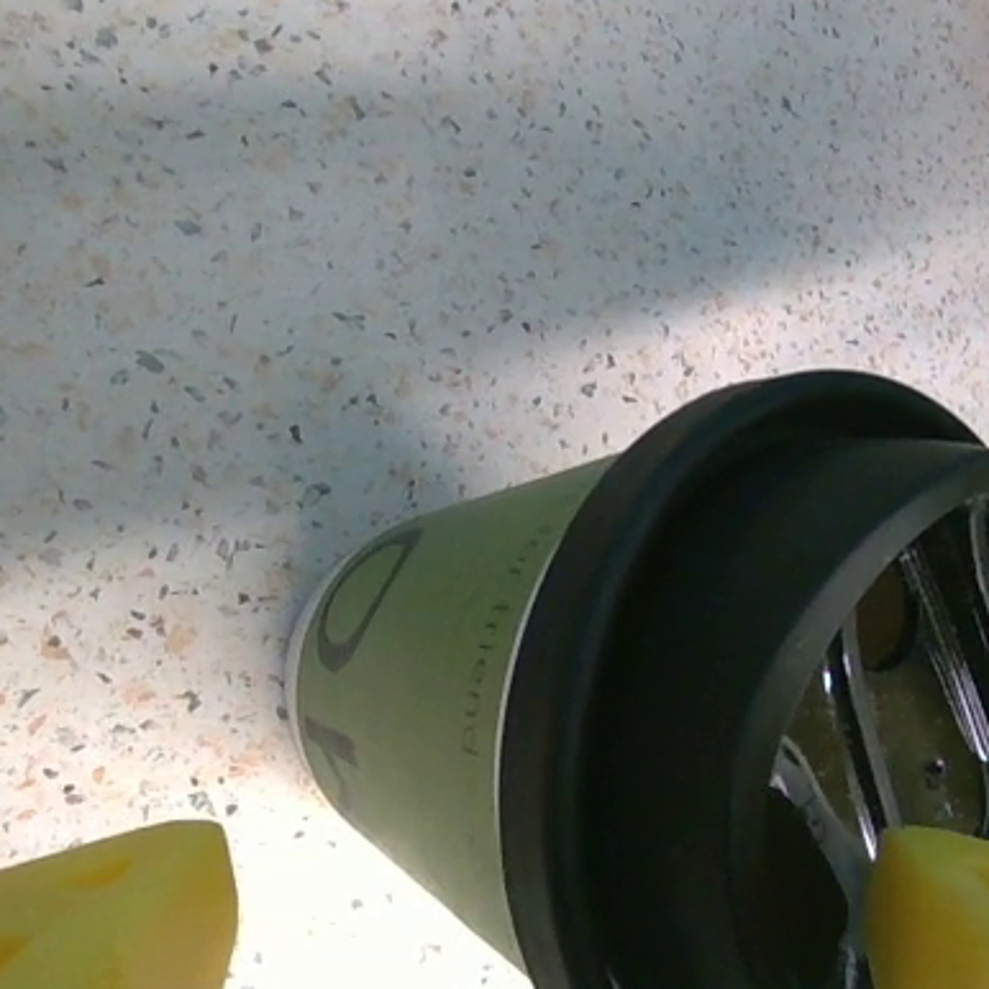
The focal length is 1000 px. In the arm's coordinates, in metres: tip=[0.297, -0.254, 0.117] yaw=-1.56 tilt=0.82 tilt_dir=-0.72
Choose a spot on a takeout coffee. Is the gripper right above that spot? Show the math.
Takeout coffee: pixel (457, 690)
Where the gripper would land: (548, 874)
Gap right in the image ≈ -0.001 m
Gap up in the image ≈ 0.016 m
Image right, in the arm's axes = (cos(yaw), sin(yaw)) = (cos(-1.56), sin(-1.56)) = (0.011, -1.000)
Image up, in the arm's axes = (-sin(yaw), cos(yaw)) = (1.000, 0.011)
Move = gap right × image right + gap up × image up = -0.001 × (0.011, -1.000) + 0.016 × (1.000, 0.011) = (0.016, 0.001) m
Goal = tip + move = (0.297, -0.254) + (0.016, 0.001) = (0.313, -0.253) m
Length of the move = √(0.016² + 0.001²) = 0.016 m
Lined up (within 0.02 m)? 0.016 < 0.02, so yes
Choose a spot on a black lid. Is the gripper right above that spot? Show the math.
Black lid: pixel (693, 616)
Where the gripper would land: (548, 874)
Gap right in the image ≈ 0.007 m
Gap up in the image ≈ 0.024 m
Image right, in the arm's axes = (cos(yaw), sin(yaw)) = (cos(-1.56), sin(-1.56)) = (0.011, -1.000)
Image up, in the arm's axes = (-sin(yaw), cos(yaw)) = (1.000, 0.011)
Move = gap right × image right + gap up × image up = 0.007 × (0.011, -1.000) + 0.024 × (1.000, 0.011) = (0.024, -0.007) m
Goal = tip + move = (0.297, -0.254) + (0.024, -0.007) = (0.321, -0.261) m
Length of the move = √(0.024² + (-0.007)²) = 0.025 m
Lined up (within 0.02 m)? 0.025 ≥ 0.02, so no
